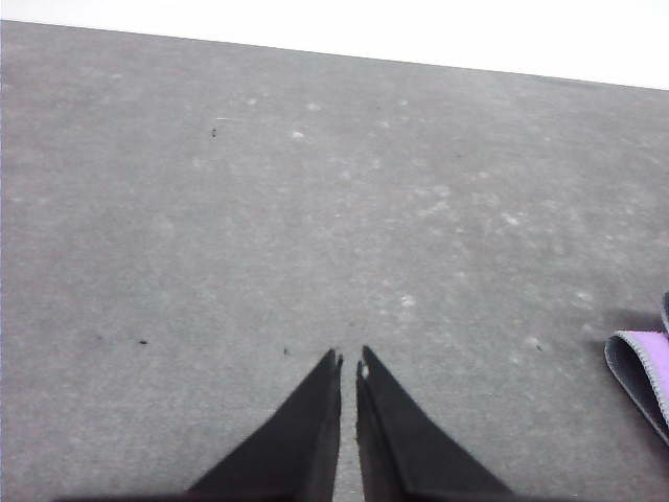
The surface at 372,303 to the surface at 295,172, how far, in centimetres? Return JSON.
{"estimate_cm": 16.6}

Can you see whether the surface at 558,340 or the surface at 295,172 is farther from the camera? Return JSON.
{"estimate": "surface at 295,172"}

For this image, determine the depth of the surface at 58,337. Answer in centimetres. Return JSON.
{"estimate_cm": 24.4}

So which is further, the surface at 372,303 or the surface at 96,85? Return JSON.
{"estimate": "surface at 96,85"}

